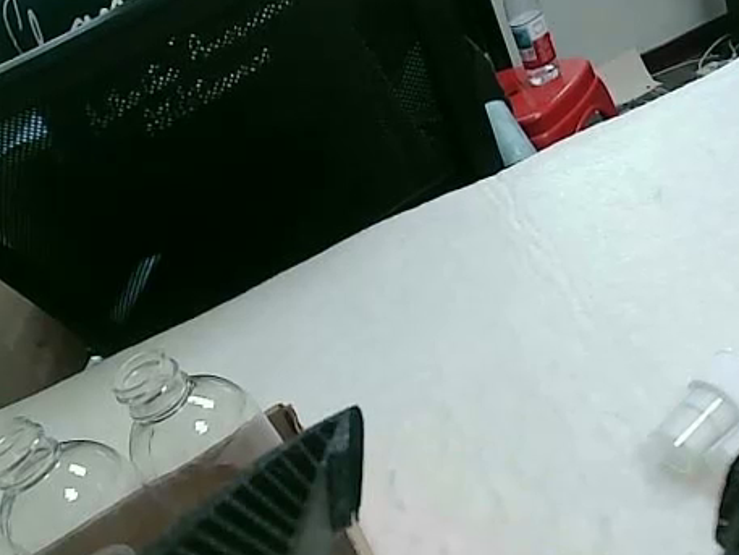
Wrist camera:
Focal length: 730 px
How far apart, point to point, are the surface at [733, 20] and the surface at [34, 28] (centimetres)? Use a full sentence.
The surface at [733, 20] and the surface at [34, 28] are 199.9 centimetres apart.
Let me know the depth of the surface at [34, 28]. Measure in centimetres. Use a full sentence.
The camera is separated from the surface at [34, 28] by 83.3 centimetres.
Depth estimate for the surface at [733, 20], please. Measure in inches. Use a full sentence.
The surface at [733, 20] has a depth from the camera of 84.3 inches.
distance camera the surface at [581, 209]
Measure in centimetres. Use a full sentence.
Looking through the camera, the surface at [581, 209] is about 41.7 centimetres away.
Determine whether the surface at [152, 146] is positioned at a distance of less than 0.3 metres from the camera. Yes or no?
no
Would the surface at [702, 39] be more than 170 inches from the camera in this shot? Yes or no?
no
